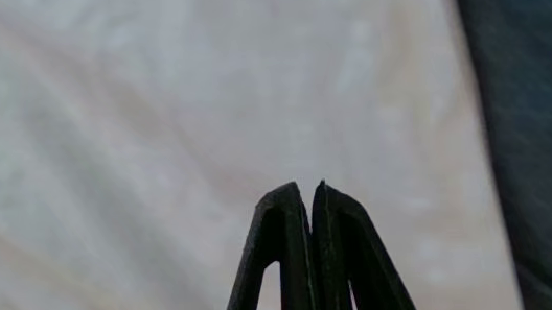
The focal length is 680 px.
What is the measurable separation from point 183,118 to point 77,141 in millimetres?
46

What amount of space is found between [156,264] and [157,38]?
3.05 inches

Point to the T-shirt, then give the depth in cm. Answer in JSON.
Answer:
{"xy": [99, 60], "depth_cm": 22.3}

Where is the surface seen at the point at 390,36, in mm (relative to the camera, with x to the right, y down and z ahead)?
(30, -31, 183)

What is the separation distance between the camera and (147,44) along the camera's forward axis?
0.214 metres

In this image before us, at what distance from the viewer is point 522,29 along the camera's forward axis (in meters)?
0.174

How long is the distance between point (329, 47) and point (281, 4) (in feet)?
0.059

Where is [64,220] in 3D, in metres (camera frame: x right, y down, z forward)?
(-0.079, 0.025, 0.247)

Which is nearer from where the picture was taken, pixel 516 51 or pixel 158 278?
pixel 516 51

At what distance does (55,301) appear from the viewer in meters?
0.261

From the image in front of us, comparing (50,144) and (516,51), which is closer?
(516,51)

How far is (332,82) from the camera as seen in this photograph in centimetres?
19.4

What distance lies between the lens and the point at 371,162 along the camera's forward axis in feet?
0.650

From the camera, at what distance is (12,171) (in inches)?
9.83

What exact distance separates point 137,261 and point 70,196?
35 mm

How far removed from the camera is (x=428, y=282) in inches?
8.13

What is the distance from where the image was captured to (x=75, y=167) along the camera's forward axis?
0.784 feet
